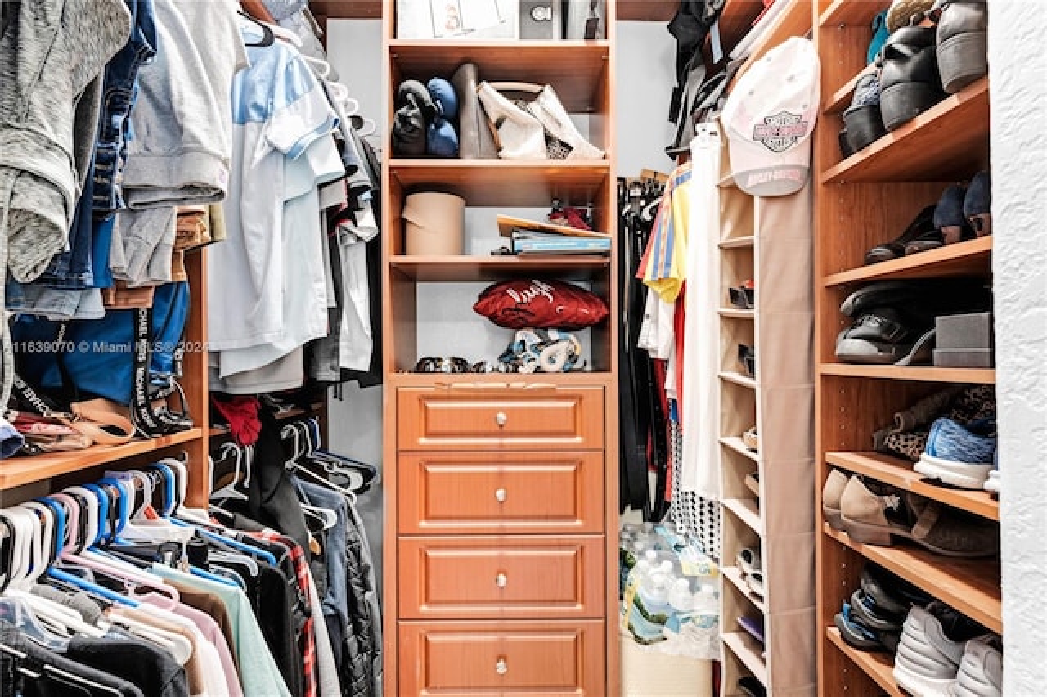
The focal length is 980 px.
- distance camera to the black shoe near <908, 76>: 5 ft
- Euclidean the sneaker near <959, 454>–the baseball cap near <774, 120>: 2 ft
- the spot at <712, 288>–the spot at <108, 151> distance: 4 ft
